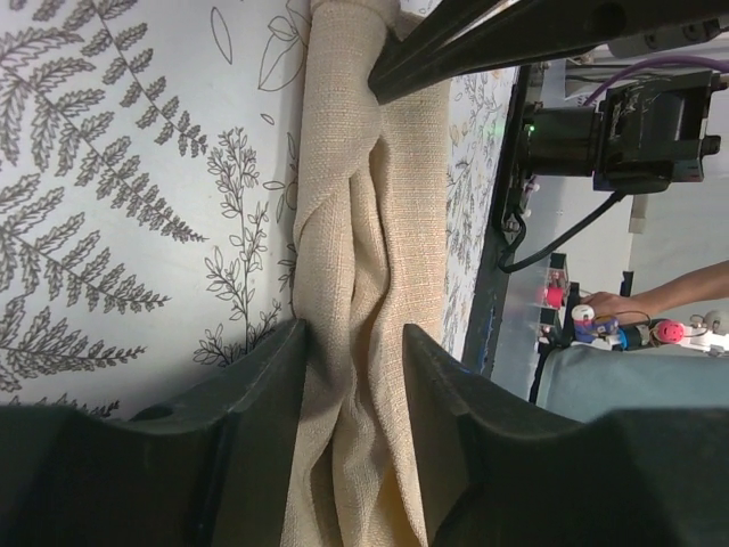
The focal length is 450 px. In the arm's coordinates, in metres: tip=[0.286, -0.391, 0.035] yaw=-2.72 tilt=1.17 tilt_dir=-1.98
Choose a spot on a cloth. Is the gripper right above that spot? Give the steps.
Cloth: pixel (370, 215)
Spot straight below the gripper: (351, 331)
Error right in the image ≈ 0.007 m
Error up in the image ≈ 0.038 m
Image right, in the arm's axes = (cos(yaw), sin(yaw)) = (cos(-2.72), sin(-2.72)) = (-0.912, -0.409)
Image up, in the arm's axes = (-sin(yaw), cos(yaw)) = (0.409, -0.912)
Move = error right · image right + error up · image up = 0.007 · (-0.912, -0.409) + 0.038 · (0.409, -0.912) = (0.009, -0.038) m
Goal = tip + move = (0.286, -0.391) + (0.009, -0.038) = (0.295, -0.429) m
Length of the move = √(0.009² + (-0.038)²) = 0.039 m
Lined up (within 0.02 m)? 0.039 ≥ 0.02, so no
